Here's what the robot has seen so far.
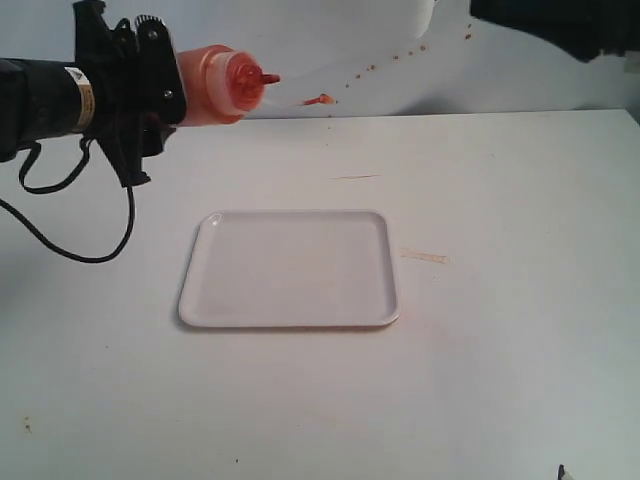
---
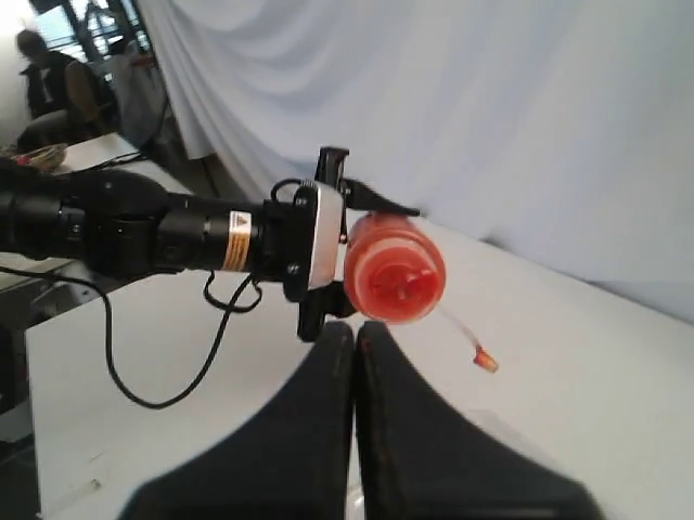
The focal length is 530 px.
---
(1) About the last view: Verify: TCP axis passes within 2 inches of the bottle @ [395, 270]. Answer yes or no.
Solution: no
